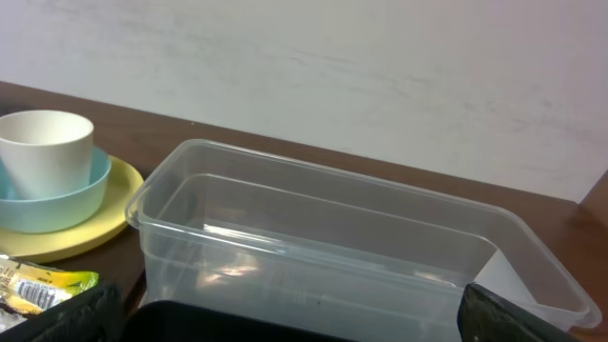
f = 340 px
Scanning the photo from its left edge to its right, does the centre come before or after the blue bowl near column 44, row 215? Answer: After
If someone looks at this photo as it is, which side, left or right, should they search for the blue bowl near column 44, row 215? Answer: Left
If only the left half of the picture were kept, would the white cup be cropped out? Answer: No
Sorting detections by x descending, would the white cup come after or before an object sitting exactly at the image centre? Answer: After
